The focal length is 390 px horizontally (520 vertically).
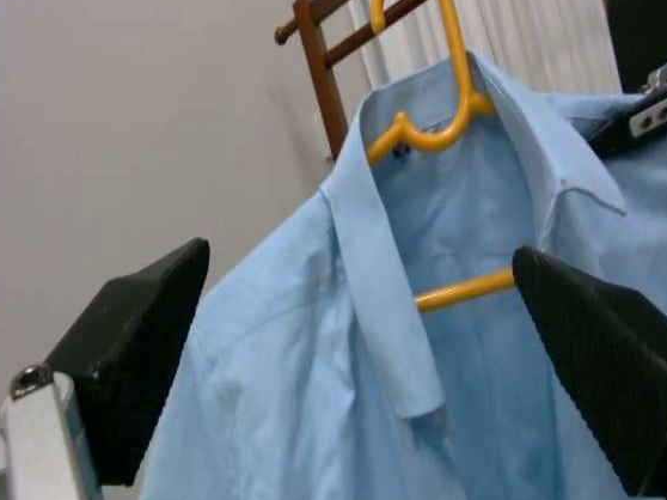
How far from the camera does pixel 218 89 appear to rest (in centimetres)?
77.2

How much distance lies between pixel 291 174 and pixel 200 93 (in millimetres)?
228

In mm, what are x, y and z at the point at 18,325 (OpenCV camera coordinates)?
(-379, 69, 453)

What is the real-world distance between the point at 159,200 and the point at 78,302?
0.178 metres

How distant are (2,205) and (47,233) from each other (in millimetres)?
52

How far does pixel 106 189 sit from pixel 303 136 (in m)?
0.467

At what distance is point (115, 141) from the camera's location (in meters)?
0.600

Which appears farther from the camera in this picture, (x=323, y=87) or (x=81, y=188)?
(x=323, y=87)

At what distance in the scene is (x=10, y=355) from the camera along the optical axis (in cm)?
44.1

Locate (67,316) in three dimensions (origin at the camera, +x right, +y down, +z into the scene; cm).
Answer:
(-34.6, 6.5, 49.2)

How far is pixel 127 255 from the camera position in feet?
1.859

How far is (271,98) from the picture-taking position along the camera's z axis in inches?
34.49

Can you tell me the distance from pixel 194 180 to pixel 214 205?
0.048 metres

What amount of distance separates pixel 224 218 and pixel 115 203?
0.186 meters

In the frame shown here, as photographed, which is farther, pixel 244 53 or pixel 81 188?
pixel 244 53

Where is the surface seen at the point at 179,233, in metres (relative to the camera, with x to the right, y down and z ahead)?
(-0.257, -0.020, 0.641)

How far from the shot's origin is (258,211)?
0.774 meters

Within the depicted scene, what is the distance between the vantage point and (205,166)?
70.9cm

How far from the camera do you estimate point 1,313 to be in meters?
0.445

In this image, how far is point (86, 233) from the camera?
53.3 centimetres
